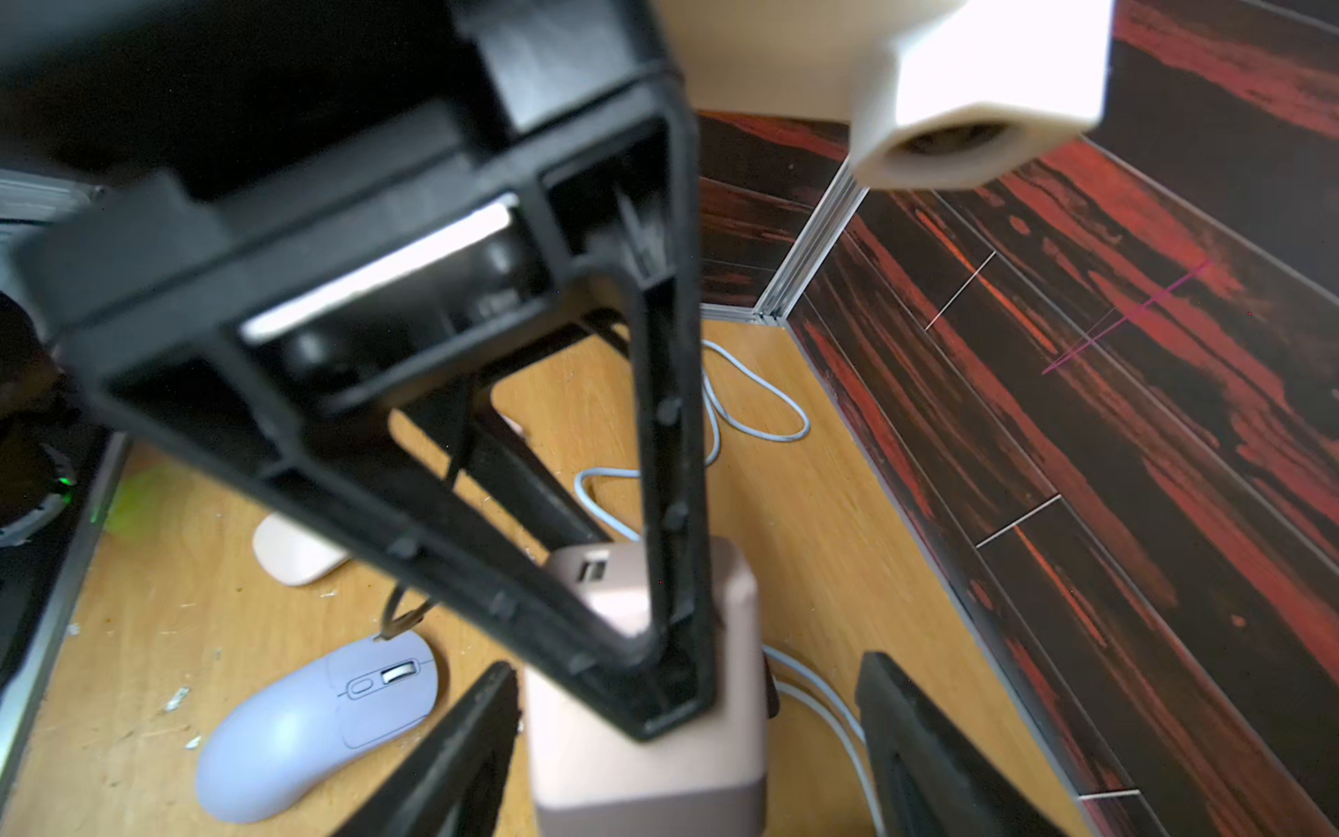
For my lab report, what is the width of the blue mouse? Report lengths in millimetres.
55 millimeters
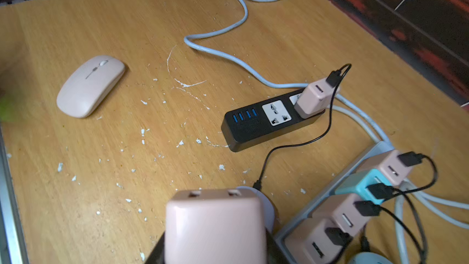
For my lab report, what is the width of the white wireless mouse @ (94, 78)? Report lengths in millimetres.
57 millimeters
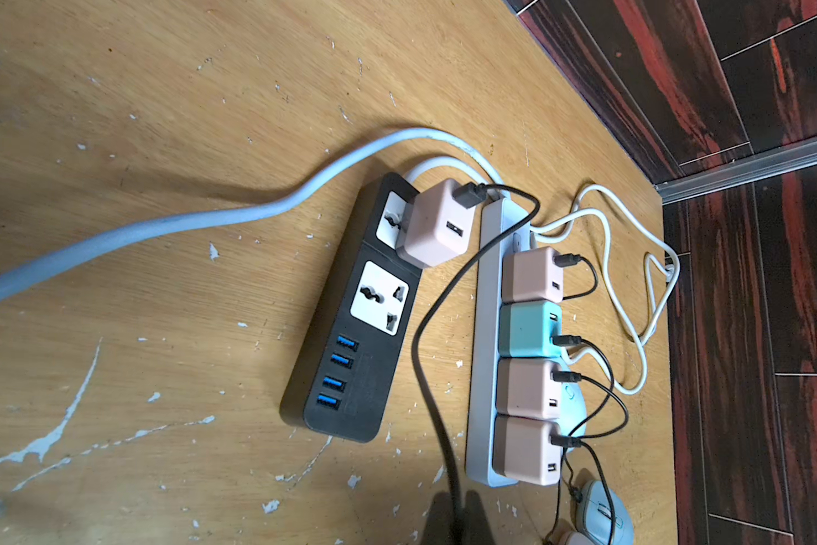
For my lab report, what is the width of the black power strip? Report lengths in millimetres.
54 millimeters
